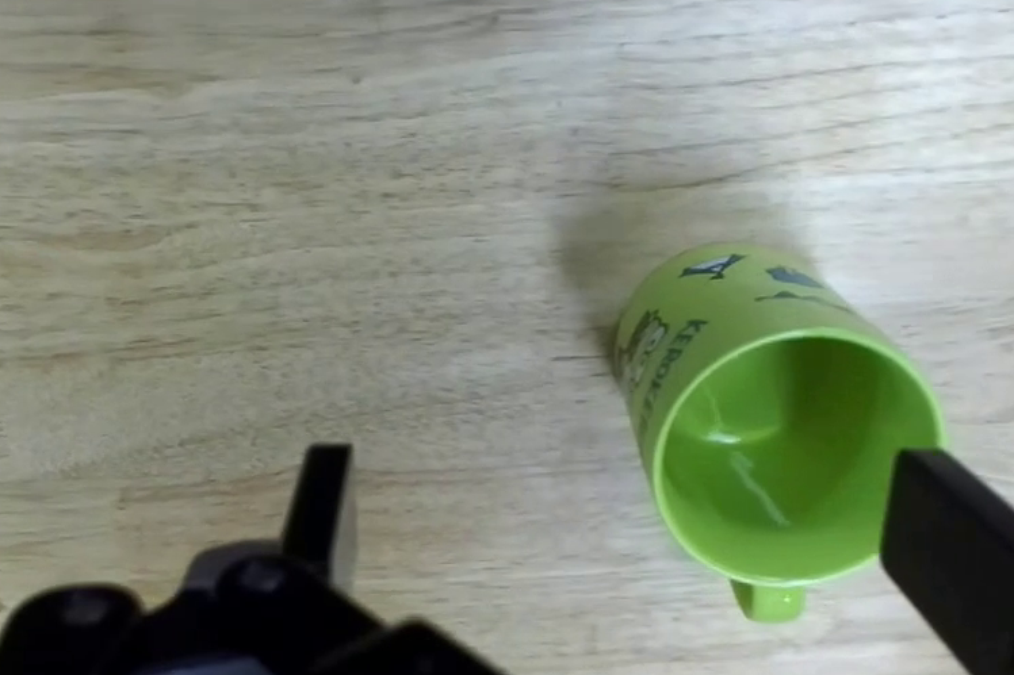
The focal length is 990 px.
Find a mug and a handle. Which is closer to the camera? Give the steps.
Mug: pixel (719, 337), depth ≈ 28.5 cm
Handle: pixel (768, 603), depth ≈ 33.0 cm
Compare the depths: 28.5 < 33.0
Answer: mug
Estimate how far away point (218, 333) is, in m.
0.383
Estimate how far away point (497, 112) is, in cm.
34.8
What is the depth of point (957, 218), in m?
0.355
